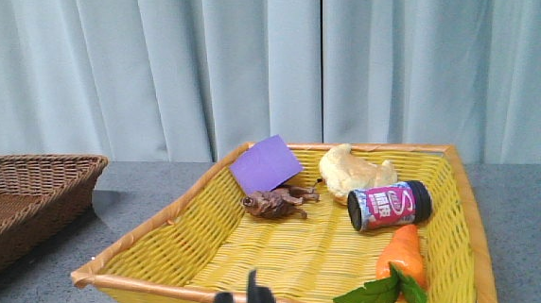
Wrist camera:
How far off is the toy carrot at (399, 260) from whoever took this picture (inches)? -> About 15.1 inches
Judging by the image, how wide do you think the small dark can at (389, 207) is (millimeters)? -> About 44 millimeters
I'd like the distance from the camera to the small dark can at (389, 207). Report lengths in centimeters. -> About 50.6 centimeters
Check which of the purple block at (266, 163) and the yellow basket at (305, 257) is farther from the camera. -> The purple block
